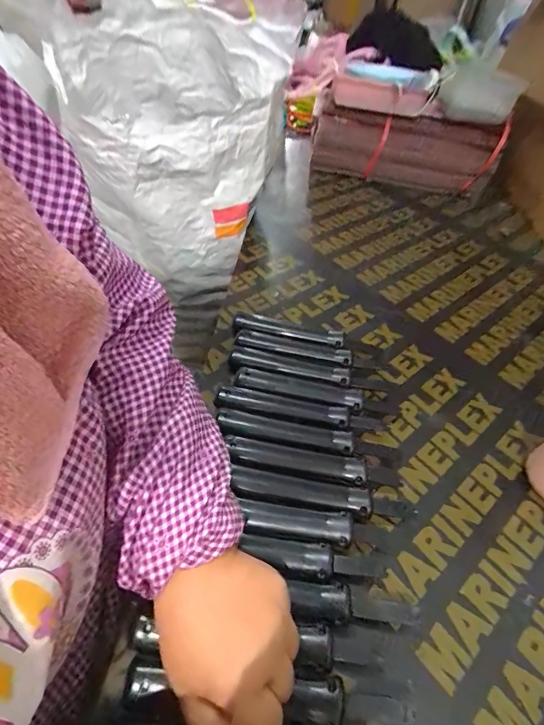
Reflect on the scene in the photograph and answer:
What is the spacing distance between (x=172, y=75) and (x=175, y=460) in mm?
618

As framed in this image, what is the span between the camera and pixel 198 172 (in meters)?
0.518

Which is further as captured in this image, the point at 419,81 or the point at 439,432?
the point at 419,81

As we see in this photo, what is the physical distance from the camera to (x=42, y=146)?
0.201 meters

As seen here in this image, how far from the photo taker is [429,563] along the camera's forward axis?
1.125ft

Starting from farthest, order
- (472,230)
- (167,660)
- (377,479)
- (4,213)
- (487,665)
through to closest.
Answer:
1. (472,230)
2. (377,479)
3. (487,665)
4. (167,660)
5. (4,213)

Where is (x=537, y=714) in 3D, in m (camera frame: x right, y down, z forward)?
(0.193, 0.256, 0.276)

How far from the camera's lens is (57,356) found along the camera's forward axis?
198 mm

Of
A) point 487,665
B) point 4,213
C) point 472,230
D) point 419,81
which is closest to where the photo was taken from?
point 4,213

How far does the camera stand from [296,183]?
793 millimetres

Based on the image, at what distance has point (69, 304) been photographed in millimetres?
187

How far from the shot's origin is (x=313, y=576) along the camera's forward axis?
1.026 feet

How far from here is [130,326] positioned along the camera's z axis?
10.99 inches

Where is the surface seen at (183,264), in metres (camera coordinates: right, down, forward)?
(-0.145, -0.162, 0.627)

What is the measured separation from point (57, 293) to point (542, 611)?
0.431 m

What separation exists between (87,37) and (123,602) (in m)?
0.697

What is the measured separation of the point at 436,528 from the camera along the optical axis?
1.193 feet

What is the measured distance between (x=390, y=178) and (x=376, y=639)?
0.851 meters

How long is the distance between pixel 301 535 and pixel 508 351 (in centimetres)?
39.7

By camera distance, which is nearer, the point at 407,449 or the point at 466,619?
the point at 466,619

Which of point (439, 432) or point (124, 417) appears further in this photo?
point (439, 432)

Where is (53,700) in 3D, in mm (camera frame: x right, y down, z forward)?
(-162, 250, 281)

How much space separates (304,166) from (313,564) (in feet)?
2.562
